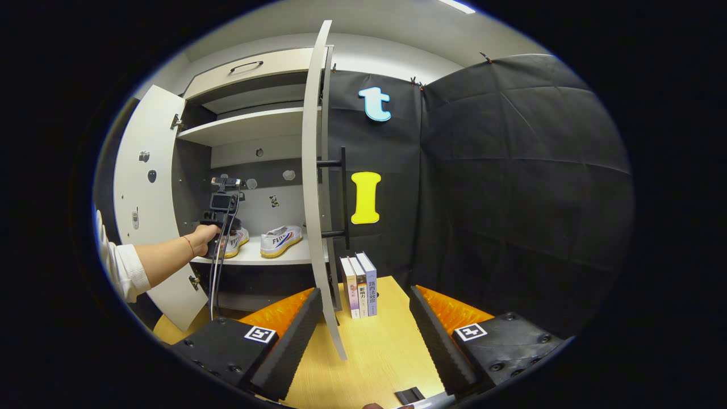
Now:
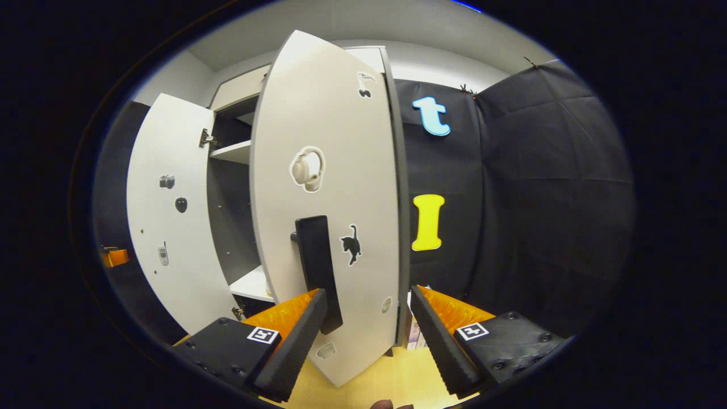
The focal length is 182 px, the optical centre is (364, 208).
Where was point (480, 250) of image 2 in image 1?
[419, 225]
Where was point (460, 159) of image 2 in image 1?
[398, 142]
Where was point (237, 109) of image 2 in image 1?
[204, 98]
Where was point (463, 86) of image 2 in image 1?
[413, 79]
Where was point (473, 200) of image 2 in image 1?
[409, 179]
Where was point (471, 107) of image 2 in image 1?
[417, 97]
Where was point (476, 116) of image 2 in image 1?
[419, 105]
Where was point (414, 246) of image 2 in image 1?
[354, 220]
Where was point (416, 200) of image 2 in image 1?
[353, 176]
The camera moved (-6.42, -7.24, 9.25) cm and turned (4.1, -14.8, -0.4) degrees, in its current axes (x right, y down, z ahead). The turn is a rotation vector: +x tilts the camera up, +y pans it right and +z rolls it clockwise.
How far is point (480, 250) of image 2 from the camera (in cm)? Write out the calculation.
In image 1: (419, 225)
Lens distortion: too large to triangulate
Depth ≈ 89.9 cm
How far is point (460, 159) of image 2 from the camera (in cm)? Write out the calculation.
In image 1: (398, 142)
Lens distortion: too large to triangulate
Depth ≈ 87.8 cm
